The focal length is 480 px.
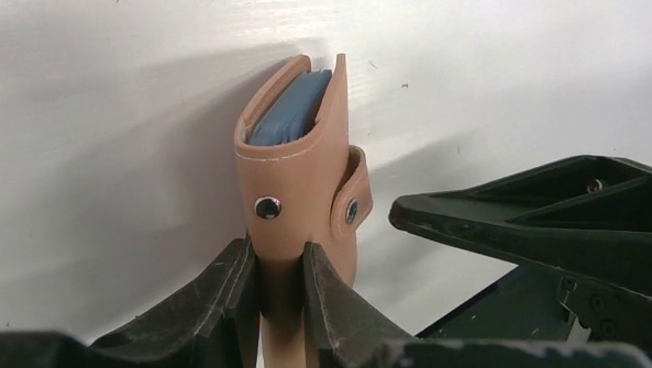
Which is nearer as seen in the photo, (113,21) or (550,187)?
(113,21)

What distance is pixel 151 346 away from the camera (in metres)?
0.066

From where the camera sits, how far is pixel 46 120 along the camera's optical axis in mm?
127

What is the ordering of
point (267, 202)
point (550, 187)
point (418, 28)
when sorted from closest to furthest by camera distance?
point (267, 202) < point (550, 187) < point (418, 28)

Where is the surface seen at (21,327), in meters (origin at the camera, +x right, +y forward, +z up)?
(-0.092, 0.136, -0.043)

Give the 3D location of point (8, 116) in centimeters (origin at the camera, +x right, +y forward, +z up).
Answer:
(-8.4, 12.1, 1.8)

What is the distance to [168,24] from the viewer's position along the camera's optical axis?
142 millimetres

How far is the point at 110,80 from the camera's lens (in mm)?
135

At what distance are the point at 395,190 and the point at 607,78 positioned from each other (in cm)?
20.6

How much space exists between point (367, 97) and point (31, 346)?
18.0 centimetres

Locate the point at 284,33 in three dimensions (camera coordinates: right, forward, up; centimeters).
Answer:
(-1.5, 16.8, 5.3)

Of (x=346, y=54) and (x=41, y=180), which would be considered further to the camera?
(x=346, y=54)

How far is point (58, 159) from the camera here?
0.431 ft

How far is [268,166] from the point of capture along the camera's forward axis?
0.369 feet

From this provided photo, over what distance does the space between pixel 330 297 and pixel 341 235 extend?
0.071 meters

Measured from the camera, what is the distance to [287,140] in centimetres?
12.6

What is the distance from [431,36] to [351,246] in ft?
0.333

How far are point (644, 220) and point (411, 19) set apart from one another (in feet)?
0.377

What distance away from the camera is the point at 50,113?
0.127 meters

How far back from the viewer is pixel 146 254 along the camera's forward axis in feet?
0.512

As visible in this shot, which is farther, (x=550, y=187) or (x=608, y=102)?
(x=608, y=102)

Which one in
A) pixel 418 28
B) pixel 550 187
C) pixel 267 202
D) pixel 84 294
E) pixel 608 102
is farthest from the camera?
pixel 608 102

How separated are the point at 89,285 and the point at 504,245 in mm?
129
